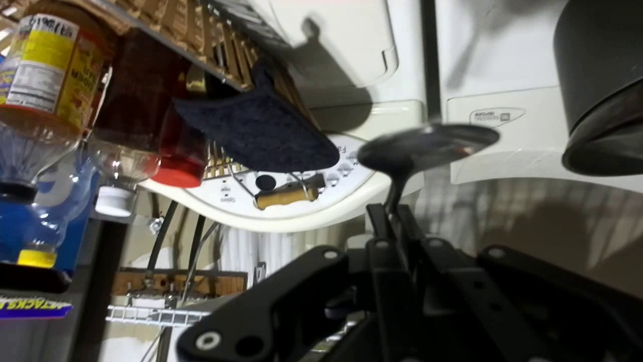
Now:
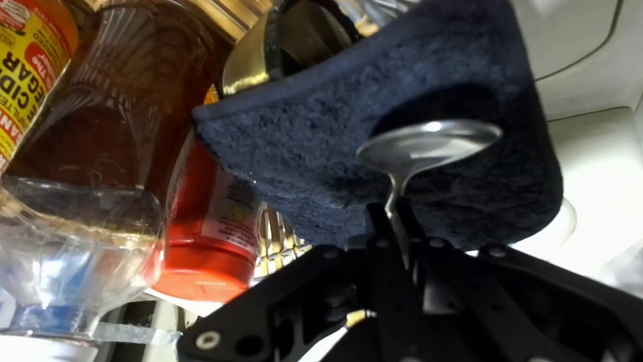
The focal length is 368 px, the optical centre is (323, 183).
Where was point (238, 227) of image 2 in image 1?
[194, 150]
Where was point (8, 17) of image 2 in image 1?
[83, 46]
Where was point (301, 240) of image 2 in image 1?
[231, 159]
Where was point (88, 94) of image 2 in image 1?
[126, 88]
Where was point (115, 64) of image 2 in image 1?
[134, 72]
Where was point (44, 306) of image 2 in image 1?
[116, 177]
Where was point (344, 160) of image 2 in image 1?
[237, 129]
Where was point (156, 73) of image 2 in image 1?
[154, 77]
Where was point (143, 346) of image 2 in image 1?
[126, 228]
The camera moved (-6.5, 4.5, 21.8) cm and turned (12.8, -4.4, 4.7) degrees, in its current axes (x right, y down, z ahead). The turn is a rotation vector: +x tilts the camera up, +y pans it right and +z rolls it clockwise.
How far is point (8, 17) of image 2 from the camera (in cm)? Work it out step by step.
In image 1: (83, 46)
Lens distortion: small
With the camera's turn undone = (83, 46) rotated by (-12.8, 4.4, -4.7) degrees = (125, 154)
Parallax in y = 154 - 17 = 137 px
Pixels from centre = 154 - 183 = -29 px
Depth = (focal length * move down - pixels from centre * move ahead) / parallax = (368 * 4.5 - (-29) * 21.8) / 137 = (1656 - (-632.2)) / 137 = 2288.2 / 137 = 16.7 cm
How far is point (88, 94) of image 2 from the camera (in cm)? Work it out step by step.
In image 1: (126, 88)
Lens distortion: small
With the camera's turn undone = (126, 88) rotated by (-12.8, 4.4, -4.7) degrees = (162, 188)
Parallax in y = 188 - 94 = 94 px
Pixels from centre = 188 - 183 = 5 px
Depth = (focal length * move down - pixels from centre * move ahead) / parallax = (368 * 4.5 - 5 * 21.8) / 94 = (1656 - 109) / 94 = 1547 / 94 = 16.5 cm
